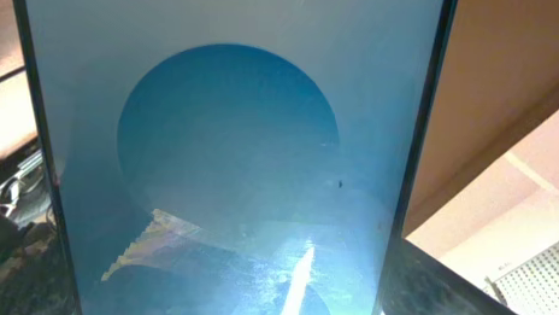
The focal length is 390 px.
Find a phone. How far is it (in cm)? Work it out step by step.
Pixel: (234, 21)
Endpoints: (36, 117), (427, 117)
Span in the image = 427 - 36 = 391 px
Actual span: about 7.7 cm
Depth = focal length * actual span / span in the image = 390 * 7.7 / 391 = 7.7 cm
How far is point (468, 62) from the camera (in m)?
0.843
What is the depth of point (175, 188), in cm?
8.5
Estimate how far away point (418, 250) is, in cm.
8.4
